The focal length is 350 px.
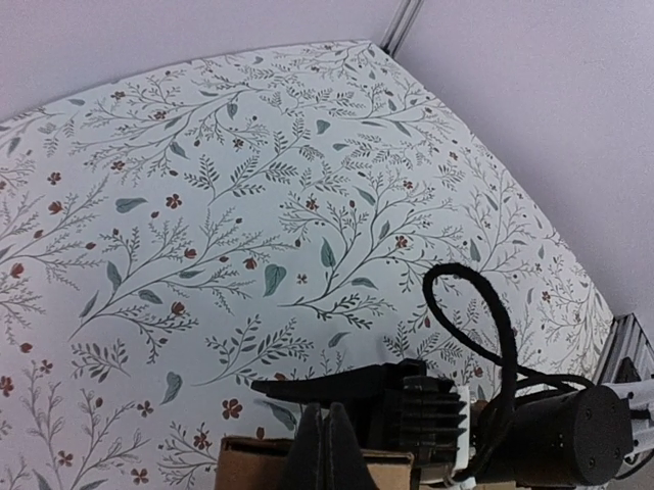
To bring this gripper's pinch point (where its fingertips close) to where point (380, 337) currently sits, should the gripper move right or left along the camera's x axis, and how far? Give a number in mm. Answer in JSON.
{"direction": "right", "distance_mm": 53}

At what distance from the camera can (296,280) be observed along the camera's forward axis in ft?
1.044

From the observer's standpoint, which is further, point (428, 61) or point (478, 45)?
point (428, 61)

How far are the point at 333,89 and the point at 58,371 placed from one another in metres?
0.493

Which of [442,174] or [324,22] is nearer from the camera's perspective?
[442,174]

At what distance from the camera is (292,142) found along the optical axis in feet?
1.337

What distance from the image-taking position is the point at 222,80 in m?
0.434

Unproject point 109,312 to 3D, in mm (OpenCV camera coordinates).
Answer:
(-179, 61, 250)

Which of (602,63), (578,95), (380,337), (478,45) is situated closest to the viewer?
(380,337)

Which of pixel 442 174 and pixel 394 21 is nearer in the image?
pixel 442 174

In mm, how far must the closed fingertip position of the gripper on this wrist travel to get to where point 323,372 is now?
198

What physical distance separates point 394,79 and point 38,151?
0.559 metres

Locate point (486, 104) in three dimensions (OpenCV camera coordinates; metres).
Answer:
(0.306, -0.254, 0.572)

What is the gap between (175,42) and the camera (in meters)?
0.402

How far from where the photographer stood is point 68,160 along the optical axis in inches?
11.96

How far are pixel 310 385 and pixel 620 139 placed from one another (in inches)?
22.64

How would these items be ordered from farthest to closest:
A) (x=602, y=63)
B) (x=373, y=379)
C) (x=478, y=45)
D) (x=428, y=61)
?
1. (x=428, y=61)
2. (x=478, y=45)
3. (x=602, y=63)
4. (x=373, y=379)

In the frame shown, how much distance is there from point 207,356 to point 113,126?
287mm

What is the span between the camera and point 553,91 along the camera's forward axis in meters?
0.460

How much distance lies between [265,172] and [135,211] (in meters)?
0.144

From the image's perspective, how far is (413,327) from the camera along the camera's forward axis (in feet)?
1.078

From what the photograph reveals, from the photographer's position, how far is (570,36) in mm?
393

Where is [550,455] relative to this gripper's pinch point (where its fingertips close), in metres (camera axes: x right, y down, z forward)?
(0.117, 0.059, 0.037)

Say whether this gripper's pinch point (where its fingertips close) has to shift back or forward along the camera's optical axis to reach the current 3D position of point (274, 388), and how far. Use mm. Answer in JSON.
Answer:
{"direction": "forward", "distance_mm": 103}

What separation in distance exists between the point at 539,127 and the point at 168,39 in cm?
60.5

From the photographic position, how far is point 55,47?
0.286 metres

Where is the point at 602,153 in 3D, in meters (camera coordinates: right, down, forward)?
(0.455, -0.141, 0.432)
